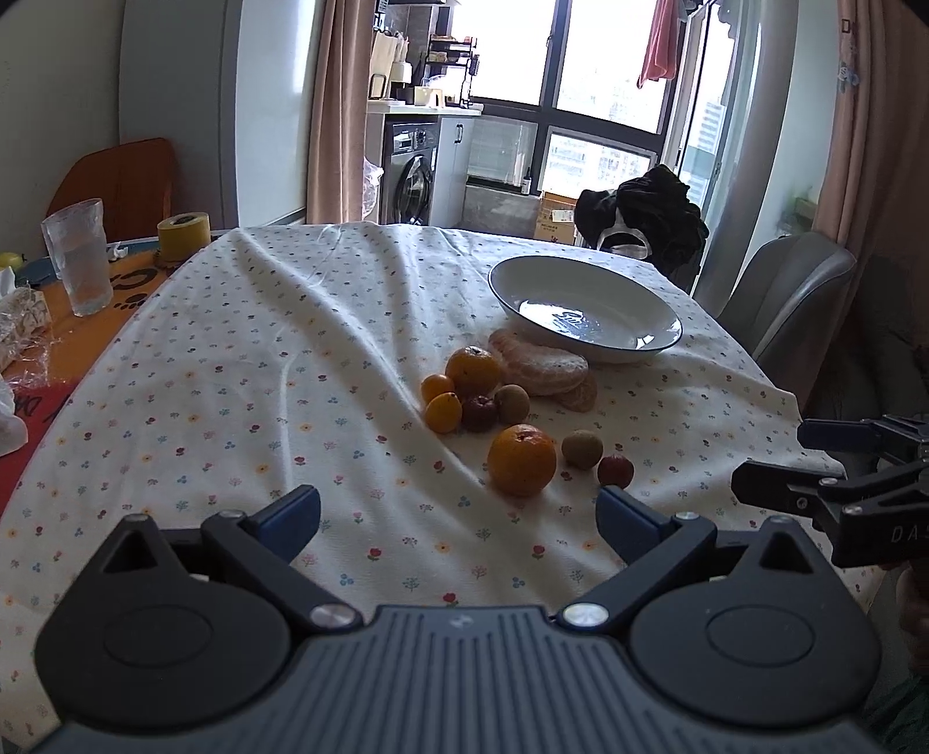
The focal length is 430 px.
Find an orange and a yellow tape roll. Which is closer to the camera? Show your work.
Orange: pixel (524, 456), depth ≈ 24.6 cm
Yellow tape roll: pixel (182, 234), depth ≈ 47.4 cm
Compare the depths: 24.6 < 47.4
Closer: orange
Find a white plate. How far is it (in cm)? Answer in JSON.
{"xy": [585, 310], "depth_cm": 46.7}
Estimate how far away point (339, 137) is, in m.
1.148
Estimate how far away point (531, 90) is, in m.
2.375
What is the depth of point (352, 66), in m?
1.060
